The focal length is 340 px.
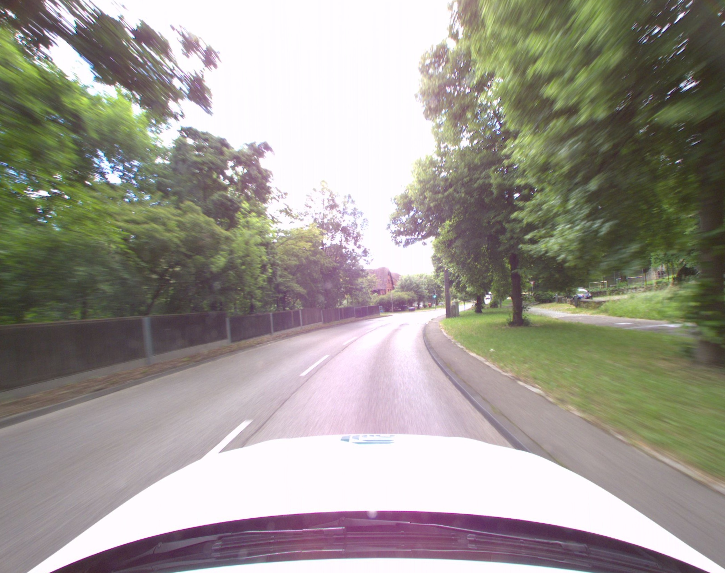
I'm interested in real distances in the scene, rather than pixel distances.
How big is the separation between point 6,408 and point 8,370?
602 millimetres

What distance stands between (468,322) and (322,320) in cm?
998

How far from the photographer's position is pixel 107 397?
583 cm

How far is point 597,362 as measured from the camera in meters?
6.20

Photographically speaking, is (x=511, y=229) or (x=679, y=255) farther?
(x=511, y=229)

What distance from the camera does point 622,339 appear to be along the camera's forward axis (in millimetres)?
8988

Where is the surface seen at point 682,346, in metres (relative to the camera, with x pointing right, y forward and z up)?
(5.57, 5.76, -1.03)

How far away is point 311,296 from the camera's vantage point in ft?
80.8

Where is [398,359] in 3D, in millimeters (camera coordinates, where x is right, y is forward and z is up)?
(1031, 9549, -2081)

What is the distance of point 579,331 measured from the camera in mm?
10898

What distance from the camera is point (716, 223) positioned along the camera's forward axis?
5267 mm

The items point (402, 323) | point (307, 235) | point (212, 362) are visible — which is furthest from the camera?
point (402, 323)

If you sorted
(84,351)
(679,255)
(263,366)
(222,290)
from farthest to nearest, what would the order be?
(222,290) > (263,366) > (84,351) > (679,255)

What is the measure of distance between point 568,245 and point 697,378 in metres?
2.96

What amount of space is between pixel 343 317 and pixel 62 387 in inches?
904

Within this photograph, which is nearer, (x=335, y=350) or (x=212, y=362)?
(x=212, y=362)

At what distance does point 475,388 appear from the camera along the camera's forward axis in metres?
5.55

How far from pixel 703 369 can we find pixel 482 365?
3.51 metres

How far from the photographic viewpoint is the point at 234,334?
1239 cm

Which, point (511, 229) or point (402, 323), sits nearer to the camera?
point (511, 229)

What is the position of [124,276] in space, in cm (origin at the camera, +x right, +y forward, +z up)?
(-625, 888, 25)

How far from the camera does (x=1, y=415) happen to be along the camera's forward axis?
452 cm

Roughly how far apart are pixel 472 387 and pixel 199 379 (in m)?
5.76
